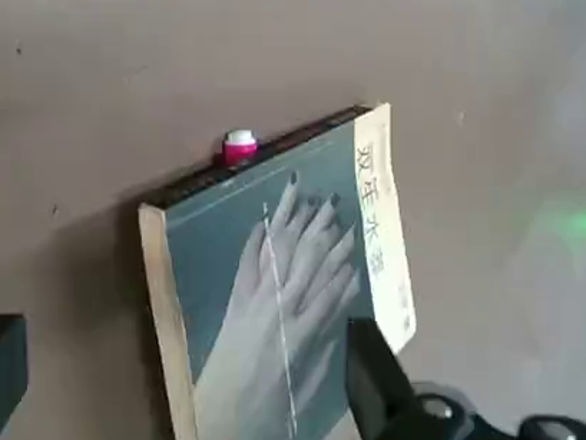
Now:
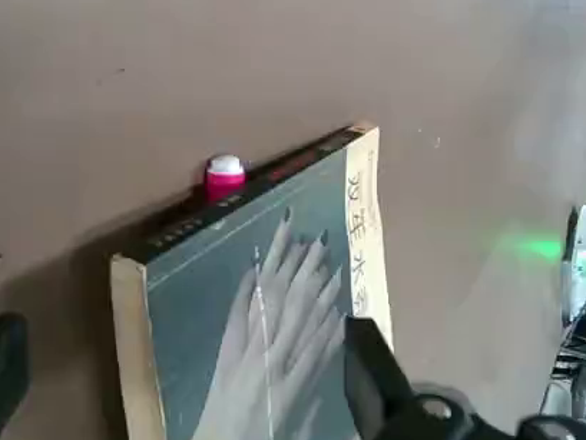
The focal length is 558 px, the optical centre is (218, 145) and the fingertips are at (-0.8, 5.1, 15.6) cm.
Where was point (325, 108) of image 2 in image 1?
[336, 88]
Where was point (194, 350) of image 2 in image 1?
[210, 284]
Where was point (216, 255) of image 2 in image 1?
[228, 207]
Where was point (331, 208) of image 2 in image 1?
[340, 174]
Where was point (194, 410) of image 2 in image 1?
[212, 332]
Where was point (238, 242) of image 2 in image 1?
[248, 198]
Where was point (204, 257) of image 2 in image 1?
[216, 207]
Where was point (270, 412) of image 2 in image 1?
[284, 344]
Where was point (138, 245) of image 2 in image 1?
[159, 195]
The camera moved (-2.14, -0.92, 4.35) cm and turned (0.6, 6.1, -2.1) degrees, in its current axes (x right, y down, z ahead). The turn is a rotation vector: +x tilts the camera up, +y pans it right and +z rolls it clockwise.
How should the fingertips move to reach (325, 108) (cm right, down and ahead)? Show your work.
Match in image 1: (336, 88)
Lens distortion: small
Without the rotation = (336, 88) rotated by (-0.6, -6.1, 2.1) degrees = (277, 98)
Disparity in x = 277 − 325 = -48 px
Pixels from centre = 277 − 218 = 59 px
Depth = (focal length × move right − pixels from centre × move ahead) ÷ disparity = (558 × (-2.14) − 59 × 4.35) ÷ (-48) = (-1194.12 − 256.65) ÷ (-48) = -1450.77 ÷ (-48) = 30.2 cm
Right of the camera = (x − centre x) × depth ÷ focal length = (325 − 218) × 30.2 ÷ 558 = 5.8 cm
Down from the camera = (y − centre y) × depth ÷ focal length = (108 − 145) × 30.2 ÷ 558 = -2.0 cm
Offset = (right, down, depth) − fingertips = (5.8, -2.0, 30.2) − (-0.8, 5.1, 15.6) = (6.6, -7.1, 14.6) cm
Would the fingertips close on that exact spot? no
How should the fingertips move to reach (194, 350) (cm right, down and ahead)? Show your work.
Match in image 1: (210, 284)
Lens distortion: small
Without the rotation = (210, 284) rotated by (-0.6, -6.1, 2.1) degrees = (145, 290)
Disparity in y = 290 − 350 = -60 px
Pixels from centre = 290 − 145 = 145 px
Depth = (focal length × move down − pixels from centre × move ahead) ÷ disparity = (558 × (-0.92) − 145 × 4.35) ÷ (-60) = (-513.36 − 630.75) ÷ (-60) = -1144.11 ÷ (-60) = 19.1 cm
Right of the camera = (x − centre x) × depth ÷ focal length = (194 − 218) × 19.1 ÷ 558 = -0.8 cm
Down from the camera = (y − centre y) × depth ÷ focal length = (350 − 145) × 19.1 ÷ 558 = 7.0 cm
Offset = (right, down, depth) − fingertips = (-0.8, 7.0, 19.1) − (-0.8, 5.1, 15.6) = (0.0, 1.9, 3.5) cm
Would the fingertips close on that exact spot? no
